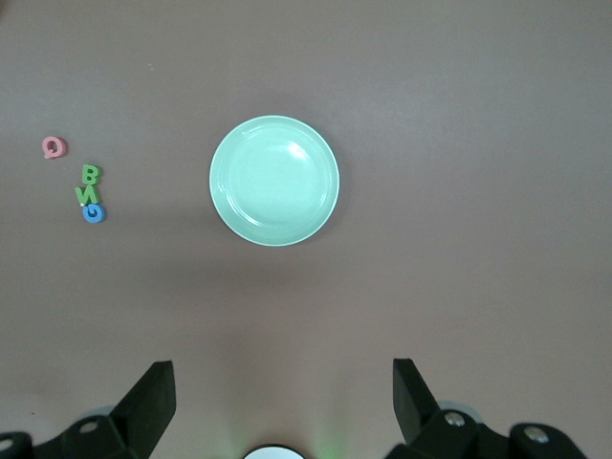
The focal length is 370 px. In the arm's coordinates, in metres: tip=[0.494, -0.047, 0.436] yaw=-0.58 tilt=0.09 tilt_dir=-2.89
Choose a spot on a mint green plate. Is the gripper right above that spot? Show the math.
Mint green plate: pixel (274, 181)
Spot straight below the gripper: (314, 220)
Error right in the picture ≈ -0.062 m
Error up in the picture ≈ 0.061 m
Picture right, in the arm's axes = (cos(yaw), sin(yaw)) = (cos(-0.58), sin(-0.58)) = (0.836, -0.548)
Picture up, in the arm's axes = (-sin(yaw), cos(yaw)) = (0.548, 0.836)
Move = error right * picture right + error up * picture up = -0.062 * (0.836, -0.548) + 0.061 * (0.548, 0.836) = (-0.018, 0.085) m
New position = tip + move = (0.494, -0.047) + (-0.018, 0.085) = (0.476, 0.038) m
Length of the move = sqrt((-0.018)^2 + 0.085^2) = 0.087 m
Lined up (within 0.02 m)? 0.087 >= 0.02, so no
